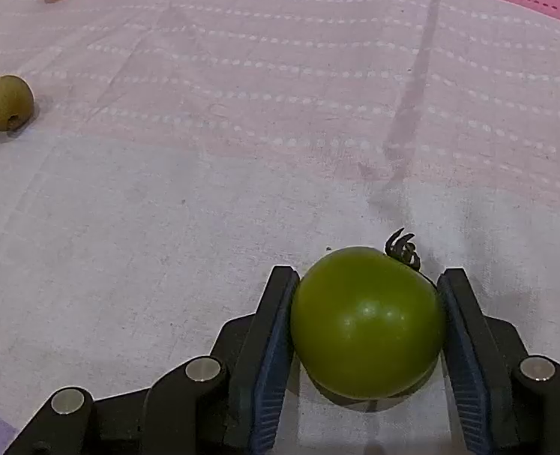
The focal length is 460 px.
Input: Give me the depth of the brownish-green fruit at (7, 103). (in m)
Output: That's 0.179 meters.
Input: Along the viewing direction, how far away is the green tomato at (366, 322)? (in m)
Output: It's roughly 0.095 meters from the lens.
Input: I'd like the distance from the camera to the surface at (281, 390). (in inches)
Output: Around 3.8 inches.
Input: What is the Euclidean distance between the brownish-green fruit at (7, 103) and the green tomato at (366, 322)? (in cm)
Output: About 18.1 centimeters.
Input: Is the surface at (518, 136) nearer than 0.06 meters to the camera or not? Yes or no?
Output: no
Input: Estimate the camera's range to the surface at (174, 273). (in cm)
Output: I'd estimate 14.2 centimeters.
